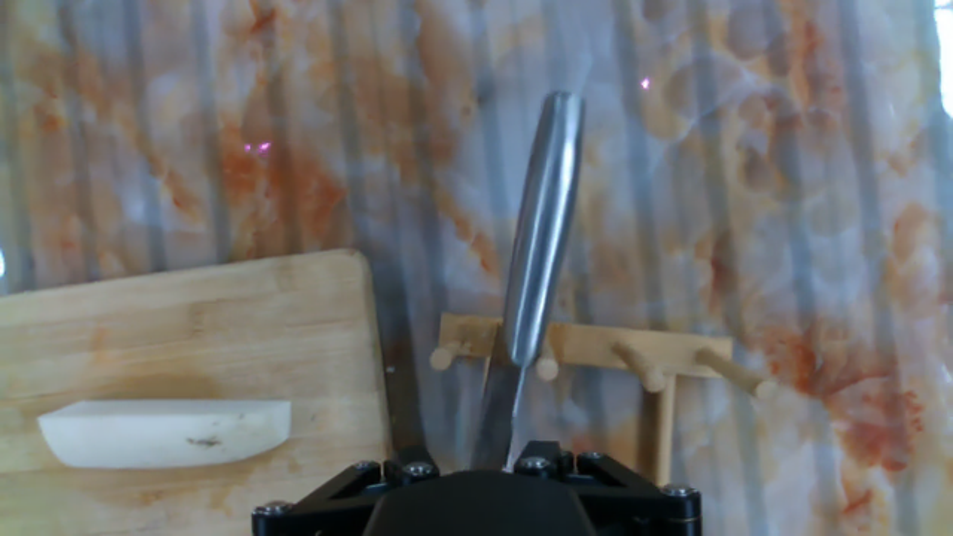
**Question:** To fix the centring error on the white radish, should the camera be rotated left or right?
**Answer:** left

**Question:** To remove the white radish from the shot by discarding one half, left or right, which half goes?
**Answer:** left

